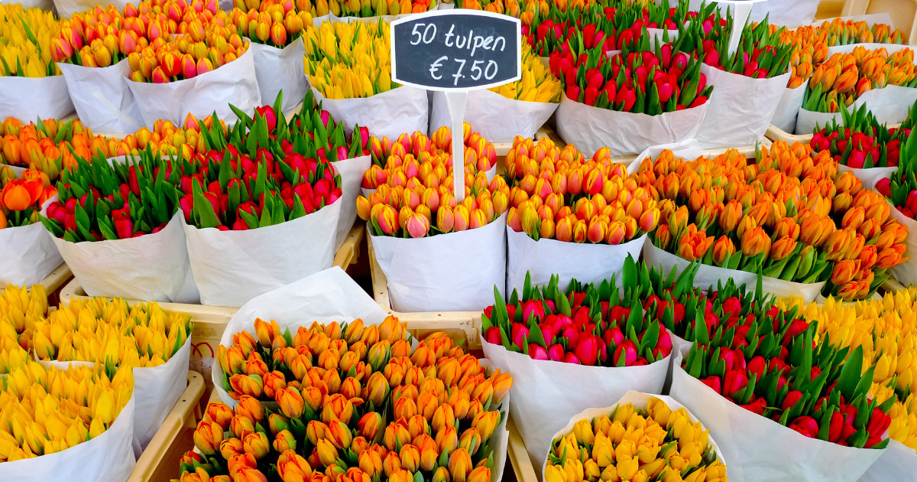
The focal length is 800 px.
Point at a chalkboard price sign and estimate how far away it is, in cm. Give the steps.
Location: (455, 50)
Edges: (391, 51), (521, 49)
Apparent size = √((521 - 391)² + (51 - 49)²) = 130 px
Actual size ≈ 17.6 cm
Depth = focal length · actual size / apparent size = 800 · 17.6 / 130 = 108.3 cm
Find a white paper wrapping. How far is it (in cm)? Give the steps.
Location: (564, 392)
Edges: (513, 399), (665, 377)
Apparent size = √((665 - 513)² + (399 - 377)²) = 154 px
Actual size ≈ 20.7 cm
Depth = focal length · actual size / apparent size = 800 · 20.7 / 154 = 107.5 cm
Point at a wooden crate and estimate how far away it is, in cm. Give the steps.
Location: (212, 314)
Edges: (63, 303), (354, 262)
Apparent size = √((354 - 63)² + (303 - 262)²) = 294 px
Actual size ≈ 46.7 cm
Depth = focal length · actual size / apparent size = 800 · 46.7 / 294 = 127.1 cm
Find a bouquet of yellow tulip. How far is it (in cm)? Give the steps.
Location: (348, 59)
Edges: (306, 55), (390, 63)
Apparent size = √((390 - 306)² + (63 - 55)²) = 84 px
Actual size ≈ 15.4 cm
Depth = focal length · actual size / apparent size = 800 · 15.4 / 84 = 146.7 cm
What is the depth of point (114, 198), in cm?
119.8
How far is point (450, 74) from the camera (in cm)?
110.1
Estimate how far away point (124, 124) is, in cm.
155.2
